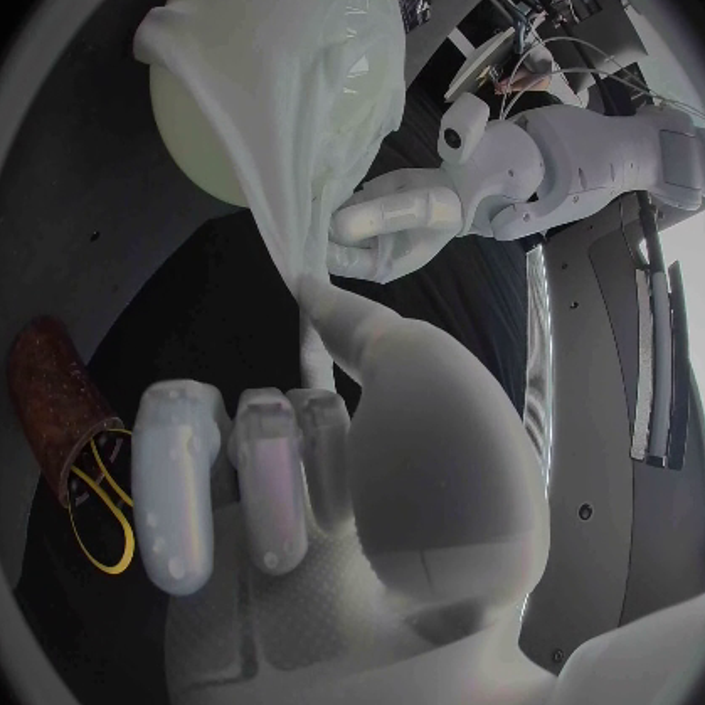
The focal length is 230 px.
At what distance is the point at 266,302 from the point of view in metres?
0.579

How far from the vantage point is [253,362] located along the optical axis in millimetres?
531

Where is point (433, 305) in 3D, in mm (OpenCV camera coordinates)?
(364, -173, 976)

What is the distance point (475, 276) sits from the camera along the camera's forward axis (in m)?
1.263

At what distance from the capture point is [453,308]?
41.51 inches

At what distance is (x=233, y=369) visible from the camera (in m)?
0.493

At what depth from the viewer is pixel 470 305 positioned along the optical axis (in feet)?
3.771

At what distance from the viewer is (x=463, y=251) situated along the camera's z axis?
1.259m

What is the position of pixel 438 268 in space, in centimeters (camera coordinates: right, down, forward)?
(43.1, -34.4, 106.8)

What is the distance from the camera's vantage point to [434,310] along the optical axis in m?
0.974

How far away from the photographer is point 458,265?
1.188 m
